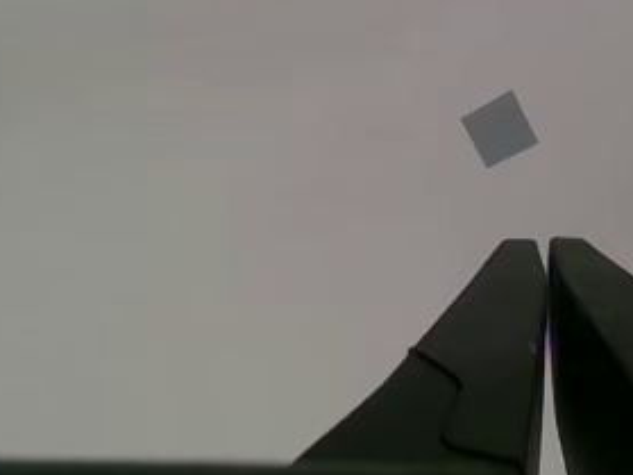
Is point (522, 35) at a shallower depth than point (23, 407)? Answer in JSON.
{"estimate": true}
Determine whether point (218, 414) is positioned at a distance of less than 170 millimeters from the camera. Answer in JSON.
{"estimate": false}
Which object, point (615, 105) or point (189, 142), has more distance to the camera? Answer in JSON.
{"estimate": "point (189, 142)"}
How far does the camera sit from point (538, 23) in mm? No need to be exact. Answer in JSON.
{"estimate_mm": 332}
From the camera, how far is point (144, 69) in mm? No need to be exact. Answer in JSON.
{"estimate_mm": 380}
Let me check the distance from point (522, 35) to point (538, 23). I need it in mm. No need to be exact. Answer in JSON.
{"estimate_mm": 8}
